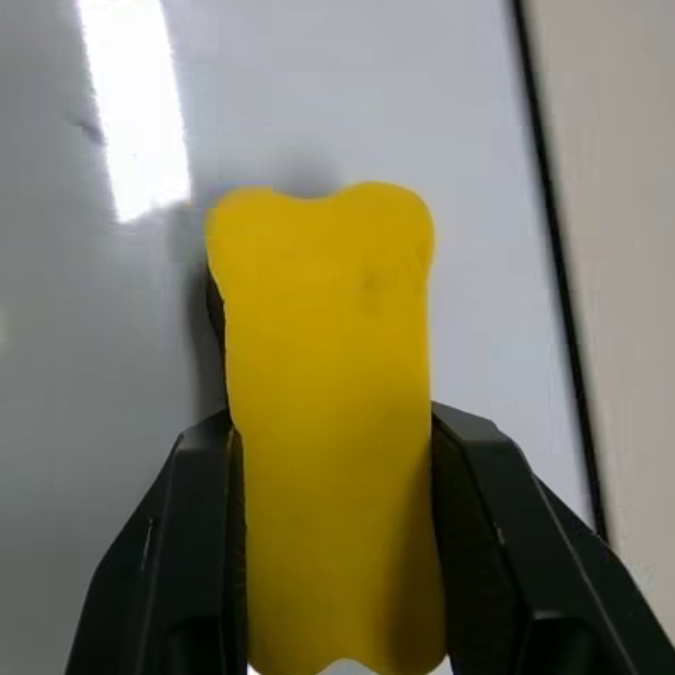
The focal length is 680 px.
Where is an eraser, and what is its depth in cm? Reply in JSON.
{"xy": [329, 440], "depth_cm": 8.7}
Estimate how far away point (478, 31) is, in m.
0.123
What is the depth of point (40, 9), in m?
0.105
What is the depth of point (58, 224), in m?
0.107
